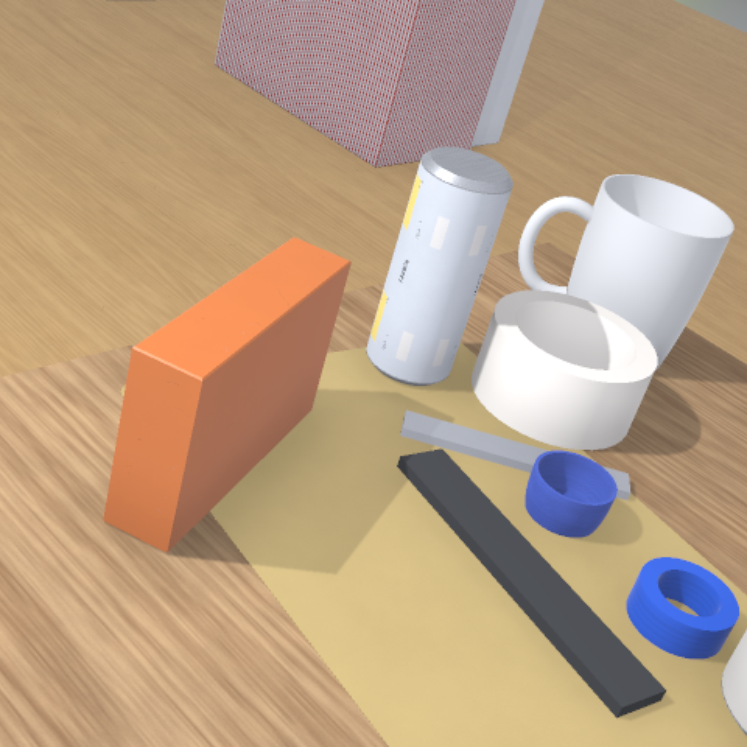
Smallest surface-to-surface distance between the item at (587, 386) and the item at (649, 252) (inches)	0.5
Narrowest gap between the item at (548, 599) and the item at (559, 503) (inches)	0.8
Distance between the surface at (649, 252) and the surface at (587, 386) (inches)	4.6
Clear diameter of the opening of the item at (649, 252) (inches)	3.4
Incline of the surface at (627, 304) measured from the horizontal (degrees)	86
